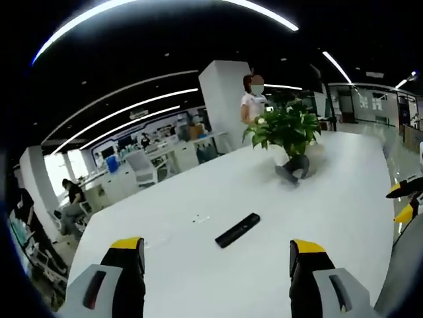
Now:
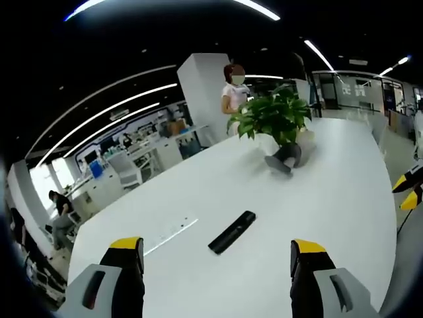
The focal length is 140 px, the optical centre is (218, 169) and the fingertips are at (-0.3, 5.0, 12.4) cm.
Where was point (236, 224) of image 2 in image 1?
[243, 223]
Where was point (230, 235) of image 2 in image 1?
[235, 233]
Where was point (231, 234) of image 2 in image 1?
[237, 231]
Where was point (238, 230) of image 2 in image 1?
[244, 229]
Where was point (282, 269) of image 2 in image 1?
[282, 269]
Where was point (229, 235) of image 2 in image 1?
[235, 232]
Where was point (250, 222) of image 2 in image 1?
[254, 223]
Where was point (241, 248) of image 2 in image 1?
[244, 245]
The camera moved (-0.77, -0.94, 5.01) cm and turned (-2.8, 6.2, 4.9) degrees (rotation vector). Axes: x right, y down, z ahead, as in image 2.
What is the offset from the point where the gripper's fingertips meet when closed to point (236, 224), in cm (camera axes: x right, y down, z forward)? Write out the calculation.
In image 1: (243, 223)
Lens distortion: too large to triangulate
Depth by eye ≈ 34.9 cm
Right of the camera ≈ 4.8 cm
Down from the camera ≈ 14.3 cm
Offset = (right, down, depth) − fingertips = (4.8, 14.3, 34.9) − (-0.3, 5.0, 12.4) = (5.1, 9.3, 22.5) cm
Would closing now pinch that exact spot? no
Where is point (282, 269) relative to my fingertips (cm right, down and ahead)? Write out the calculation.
In image 1: (282, 269)
Lens distortion: too large to triangulate
Depth by eye ≈ 20.5 cm
Right of the camera ≈ 12.7 cm
Down from the camera ≈ 19.9 cm
Offset = (right, down, depth) − fingertips = (12.7, 19.9, 20.5) − (-0.3, 5.0, 12.4) = (13.0, 14.9, 8.1) cm
Would closing now pinch that exact spot? no
